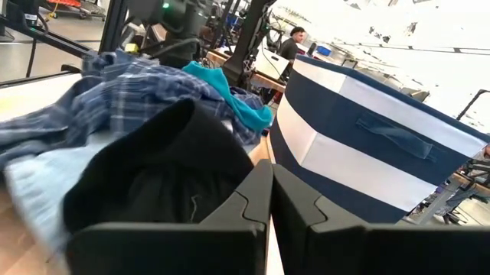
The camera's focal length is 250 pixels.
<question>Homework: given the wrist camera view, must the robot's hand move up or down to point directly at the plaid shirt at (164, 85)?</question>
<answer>up</answer>
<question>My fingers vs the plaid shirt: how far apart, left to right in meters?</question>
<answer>0.103 to the left</answer>
